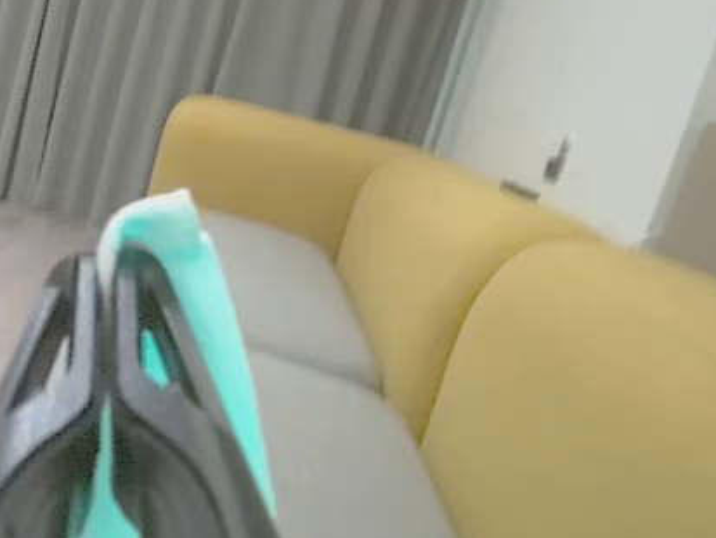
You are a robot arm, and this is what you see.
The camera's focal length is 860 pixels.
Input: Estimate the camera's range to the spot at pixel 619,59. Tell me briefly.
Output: Maybe 1.95 m.
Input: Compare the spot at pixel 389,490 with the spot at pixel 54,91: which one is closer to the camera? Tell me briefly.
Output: Going with the spot at pixel 389,490.
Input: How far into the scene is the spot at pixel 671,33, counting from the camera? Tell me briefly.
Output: Looks like 1.76 m.
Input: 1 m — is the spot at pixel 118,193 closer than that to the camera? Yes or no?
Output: No.
